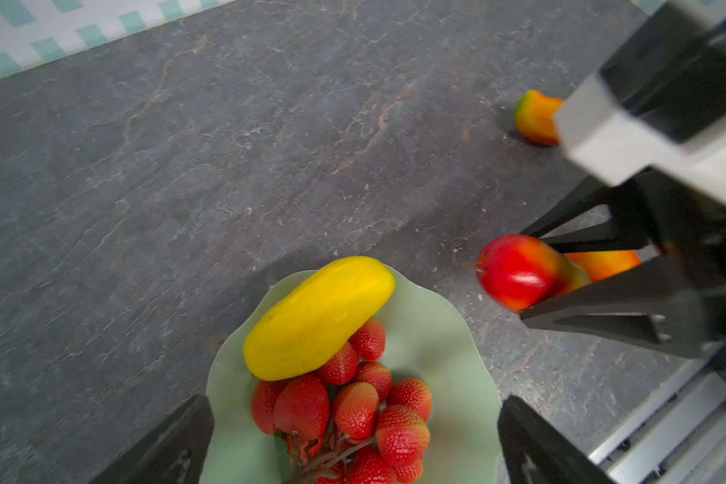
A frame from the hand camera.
1. Any berries in view?
yes
2. Whether the yellow fruit at (319, 318) is to the gripper's right.
no
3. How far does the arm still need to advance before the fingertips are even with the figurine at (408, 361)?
I'd need a view that shows the figurine, and this one doesn't.
